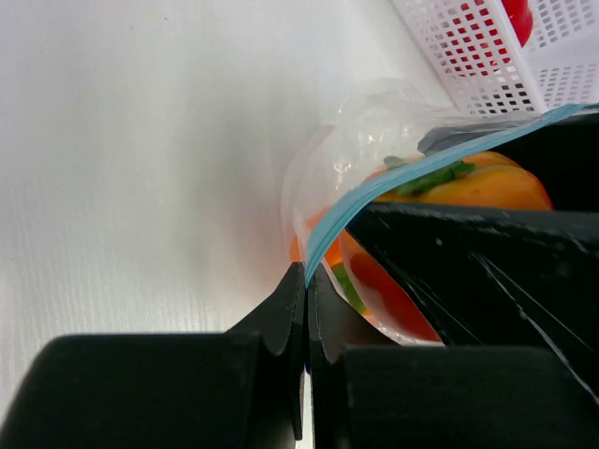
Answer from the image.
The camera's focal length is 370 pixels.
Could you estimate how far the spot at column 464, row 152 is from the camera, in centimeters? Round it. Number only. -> 13
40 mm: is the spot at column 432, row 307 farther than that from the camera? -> yes
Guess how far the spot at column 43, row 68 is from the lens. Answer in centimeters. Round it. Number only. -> 19
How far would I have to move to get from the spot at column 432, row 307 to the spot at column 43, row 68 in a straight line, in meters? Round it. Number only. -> 0.23
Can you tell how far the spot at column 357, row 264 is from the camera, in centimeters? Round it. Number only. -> 14
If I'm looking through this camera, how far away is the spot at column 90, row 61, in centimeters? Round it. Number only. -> 21
